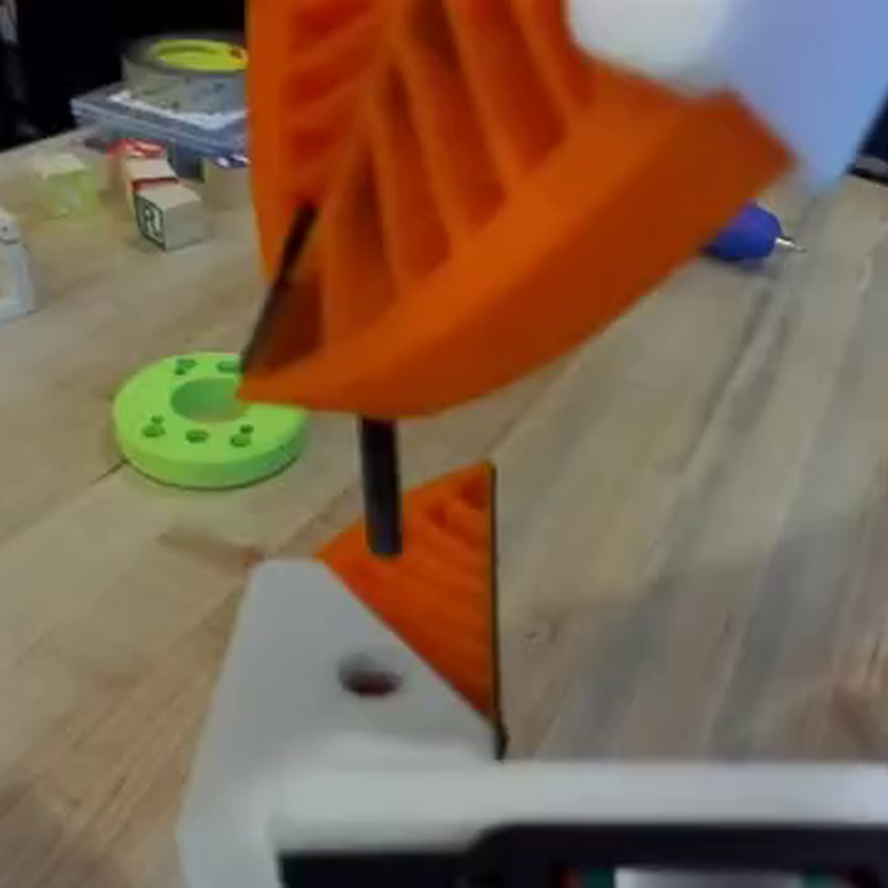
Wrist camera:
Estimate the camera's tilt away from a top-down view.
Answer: 52°.
